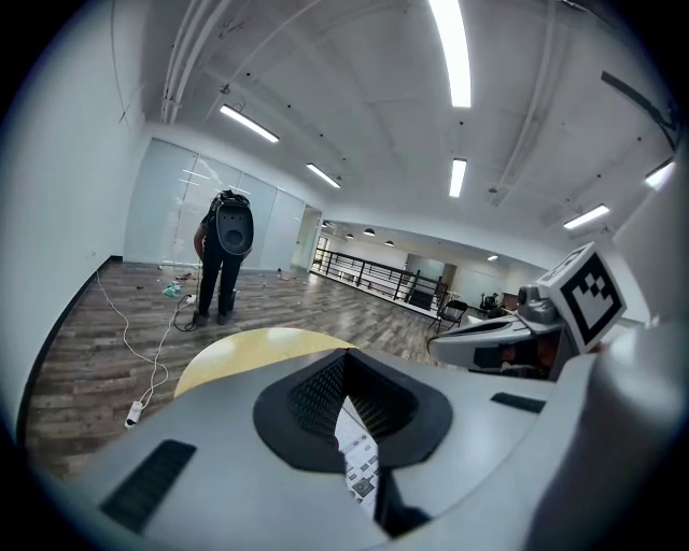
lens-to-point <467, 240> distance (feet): 11.0
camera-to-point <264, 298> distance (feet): 8.0
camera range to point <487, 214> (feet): 10.0
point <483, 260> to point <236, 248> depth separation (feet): 8.9
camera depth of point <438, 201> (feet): 11.8
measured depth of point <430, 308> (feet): 12.5
